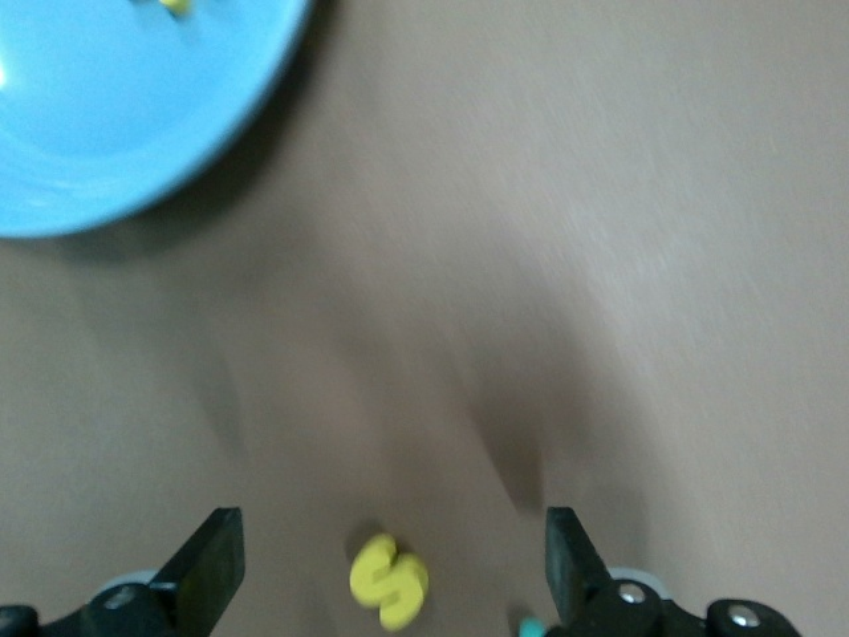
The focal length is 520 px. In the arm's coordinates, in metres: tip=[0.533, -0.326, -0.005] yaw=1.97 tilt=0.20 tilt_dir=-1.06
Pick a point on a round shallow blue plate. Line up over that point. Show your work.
Round shallow blue plate: pixel (125, 93)
Spot straight below the gripper: (399, 513)
Offset right in the image ≈ -0.087 m
Offset up in the image ≈ 0.138 m
Image right, in the arm's axes = (cos(yaw), sin(yaw)) = (cos(1.97), sin(1.97)) = (-0.389, 0.921)
Image up, in the arm's axes = (-sin(yaw), cos(yaw)) = (-0.921, -0.389)
Move = offset right × image right + offset up × image up = -0.087 × (-0.389, 0.921) + 0.138 × (-0.921, -0.389) = (-0.093, -0.134) m
New position = tip + move = (0.533, -0.326) + (-0.093, -0.134) = (0.440, -0.460) m
Length of the move = √((-0.093)² + (-0.134)²) = 0.163 m
Lined up already (within 0.02 m)? 0.163 ≥ 0.02, so no
